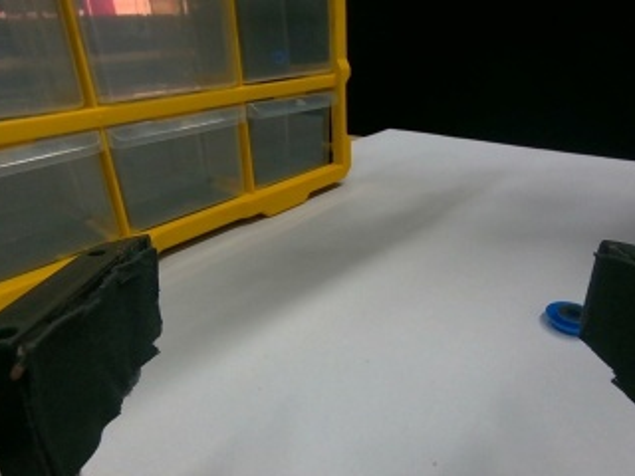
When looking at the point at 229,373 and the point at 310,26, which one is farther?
the point at 310,26

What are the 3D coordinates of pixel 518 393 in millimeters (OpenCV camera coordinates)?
(98, 76, 206)

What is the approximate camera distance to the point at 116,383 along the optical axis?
79mm

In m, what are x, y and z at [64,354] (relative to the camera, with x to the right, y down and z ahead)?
(-0.038, 0.018, 0.066)

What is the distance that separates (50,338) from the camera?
0.206ft

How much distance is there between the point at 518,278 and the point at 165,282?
0.826ft

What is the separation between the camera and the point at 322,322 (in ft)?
0.87

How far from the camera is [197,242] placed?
37.3cm

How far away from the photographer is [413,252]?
1.113ft

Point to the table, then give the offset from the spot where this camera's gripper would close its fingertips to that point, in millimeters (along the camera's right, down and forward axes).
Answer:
[385,298], offset (33, 32, 171)

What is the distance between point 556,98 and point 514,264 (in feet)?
1.30

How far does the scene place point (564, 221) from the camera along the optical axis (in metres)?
0.38

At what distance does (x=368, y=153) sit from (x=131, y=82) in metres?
0.37

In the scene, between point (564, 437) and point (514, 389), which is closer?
point (564, 437)

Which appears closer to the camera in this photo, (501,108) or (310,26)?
(310,26)

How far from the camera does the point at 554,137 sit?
1.992 feet

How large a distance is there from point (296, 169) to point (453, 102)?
37.2cm

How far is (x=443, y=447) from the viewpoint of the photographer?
0.18m
